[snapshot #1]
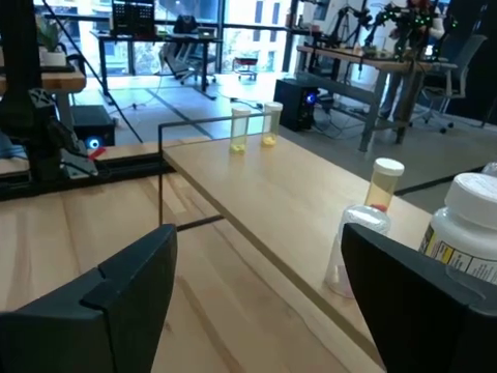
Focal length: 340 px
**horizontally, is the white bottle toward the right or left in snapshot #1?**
Right

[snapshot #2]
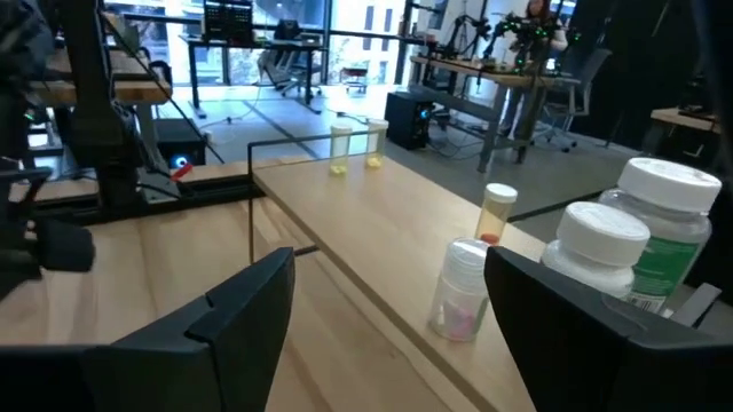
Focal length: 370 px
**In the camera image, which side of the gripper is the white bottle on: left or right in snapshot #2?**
Right

